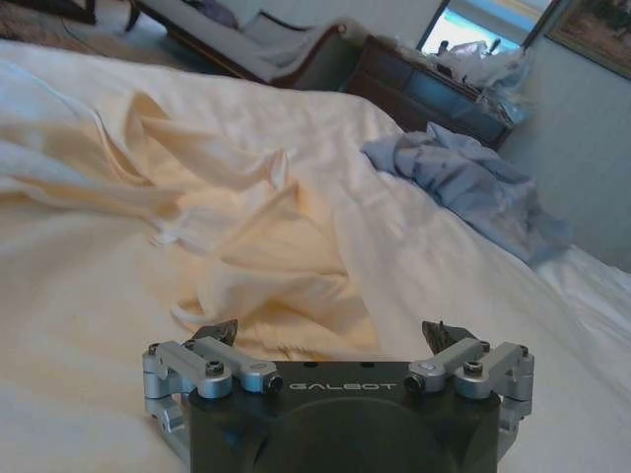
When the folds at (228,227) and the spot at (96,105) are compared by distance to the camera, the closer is the folds at (228,227).
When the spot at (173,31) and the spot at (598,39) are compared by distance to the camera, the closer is the spot at (598,39).
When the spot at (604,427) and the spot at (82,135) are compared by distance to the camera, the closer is the spot at (82,135).
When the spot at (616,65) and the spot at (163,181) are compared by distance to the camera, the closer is the spot at (163,181).
